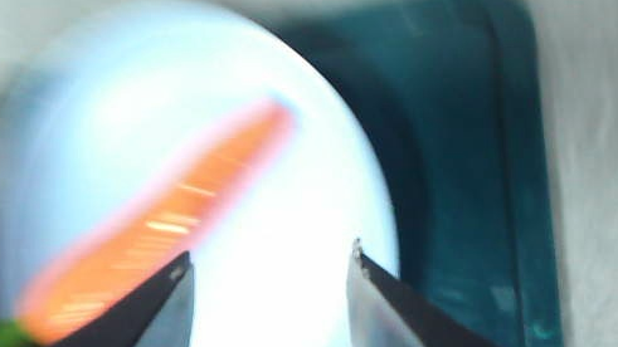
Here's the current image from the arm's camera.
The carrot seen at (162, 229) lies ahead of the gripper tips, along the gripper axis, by 4.0 inches.
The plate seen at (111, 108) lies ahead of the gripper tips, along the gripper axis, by 6.0 inches.
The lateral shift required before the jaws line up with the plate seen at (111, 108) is 3.0 inches left.
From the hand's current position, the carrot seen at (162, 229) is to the left.
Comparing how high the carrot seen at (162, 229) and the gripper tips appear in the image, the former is higher.
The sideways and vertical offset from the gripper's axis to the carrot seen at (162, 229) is 1.8 inches left and 1.6 inches down.
